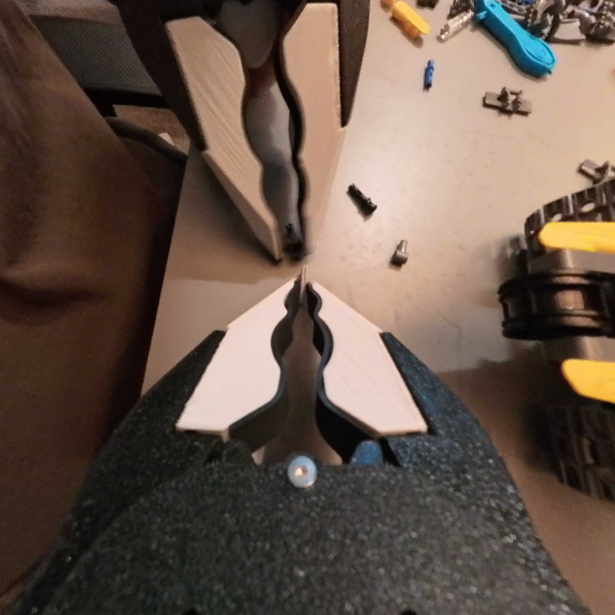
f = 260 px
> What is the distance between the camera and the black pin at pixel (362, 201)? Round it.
17 centimeters
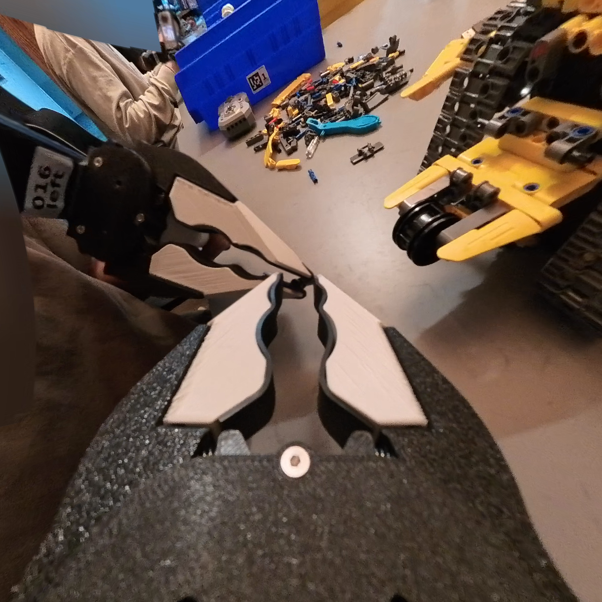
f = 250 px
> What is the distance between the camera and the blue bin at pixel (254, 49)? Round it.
45 centimeters
